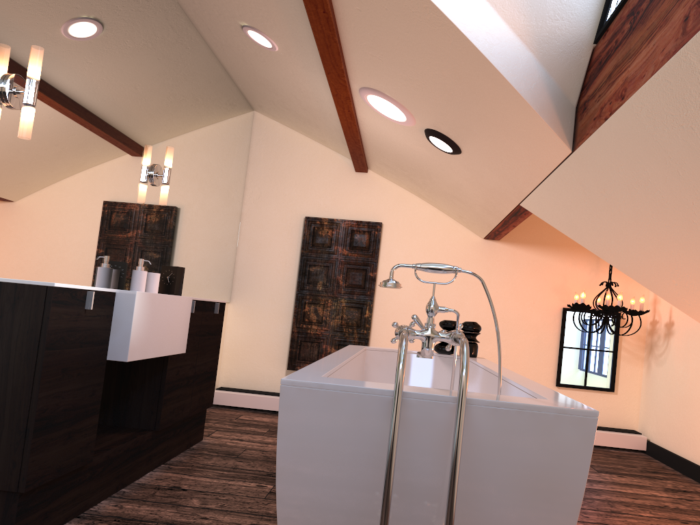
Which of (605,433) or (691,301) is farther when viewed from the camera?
(605,433)

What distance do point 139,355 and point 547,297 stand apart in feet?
11.5

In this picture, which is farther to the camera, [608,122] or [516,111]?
[516,111]

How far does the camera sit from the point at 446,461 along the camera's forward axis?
61.4 inches

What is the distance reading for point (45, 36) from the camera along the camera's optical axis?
2307mm

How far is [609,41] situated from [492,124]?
0.64 m

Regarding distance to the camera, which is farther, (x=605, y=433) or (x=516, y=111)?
(x=605, y=433)

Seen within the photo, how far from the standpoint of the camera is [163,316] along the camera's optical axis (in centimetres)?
257

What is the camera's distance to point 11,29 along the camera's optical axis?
2120 millimetres

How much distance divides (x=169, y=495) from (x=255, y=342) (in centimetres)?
253

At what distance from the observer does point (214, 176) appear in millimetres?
4381

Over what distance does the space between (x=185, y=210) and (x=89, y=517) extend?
211cm

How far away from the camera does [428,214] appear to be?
5.03 m

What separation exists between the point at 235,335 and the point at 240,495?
2515 millimetres

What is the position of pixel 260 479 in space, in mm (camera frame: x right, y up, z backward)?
(-435, -940, -2955)

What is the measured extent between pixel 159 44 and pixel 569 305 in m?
3.37

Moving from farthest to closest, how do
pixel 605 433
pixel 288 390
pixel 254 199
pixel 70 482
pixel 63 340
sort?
pixel 254 199
pixel 605 433
pixel 70 482
pixel 63 340
pixel 288 390

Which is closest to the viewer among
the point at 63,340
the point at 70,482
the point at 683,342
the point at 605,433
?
the point at 63,340

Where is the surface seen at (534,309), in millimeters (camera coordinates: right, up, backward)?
(1495, -183, -4899)

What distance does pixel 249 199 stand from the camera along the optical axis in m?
5.17

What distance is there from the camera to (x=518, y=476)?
5.08 feet

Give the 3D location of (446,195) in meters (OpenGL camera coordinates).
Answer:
(0.70, 0.66, -4.42)

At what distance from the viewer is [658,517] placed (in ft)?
9.62
